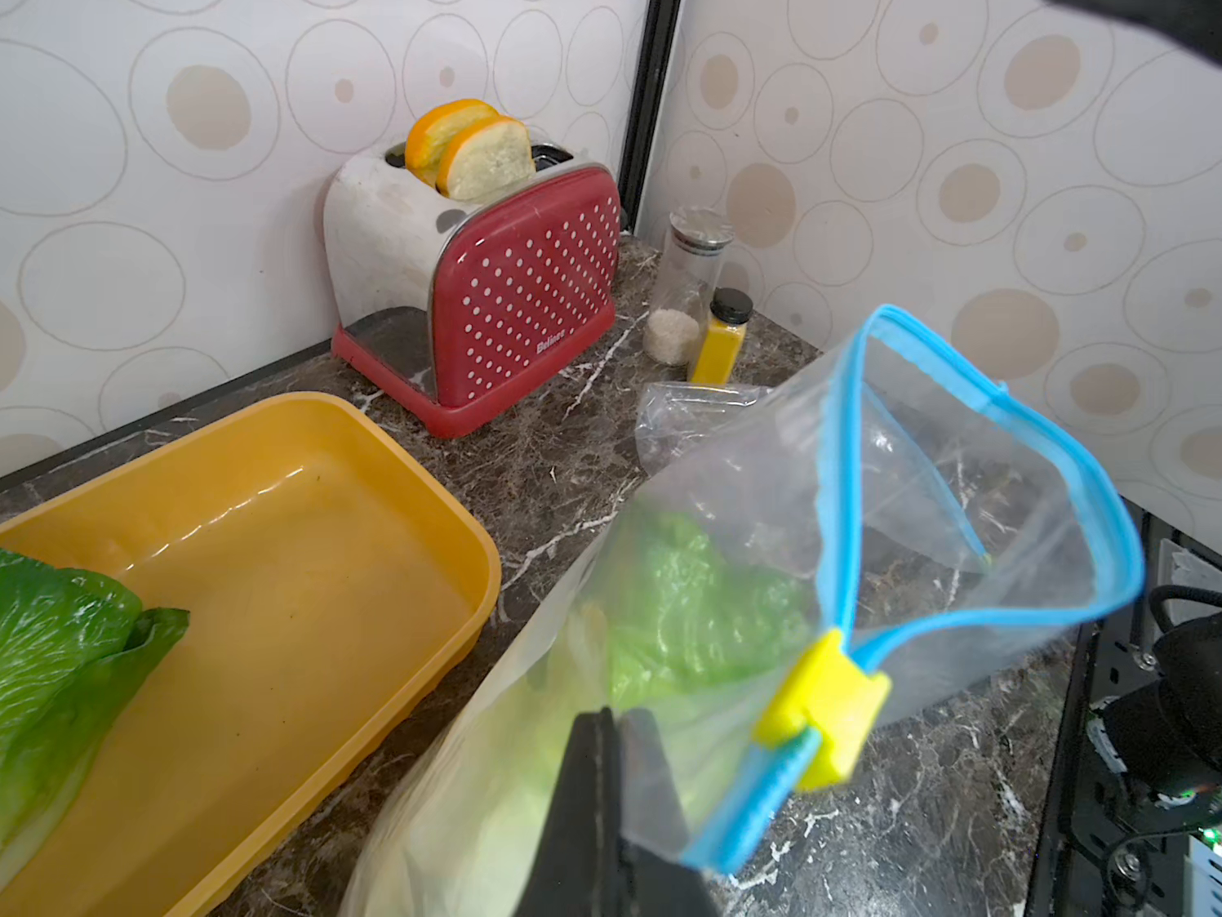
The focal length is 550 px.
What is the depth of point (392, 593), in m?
0.41
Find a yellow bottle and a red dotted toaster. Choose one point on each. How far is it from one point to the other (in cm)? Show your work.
Yellow bottle: pixel (730, 302), depth ≈ 56.1 cm
Red dotted toaster: pixel (474, 292), depth ≈ 43.7 cm
Difference across the image ≈ 23.1 cm
Depth difference = 56.1 − 43.7 = 12.4 cm
Total distance = √(difference across the image² + depth difference²) = √(23.1² + 12.4²) = 26.2 cm
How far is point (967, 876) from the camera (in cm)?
35.7
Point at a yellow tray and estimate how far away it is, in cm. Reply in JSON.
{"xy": [284, 527], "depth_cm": 42.9}
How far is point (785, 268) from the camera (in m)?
0.78
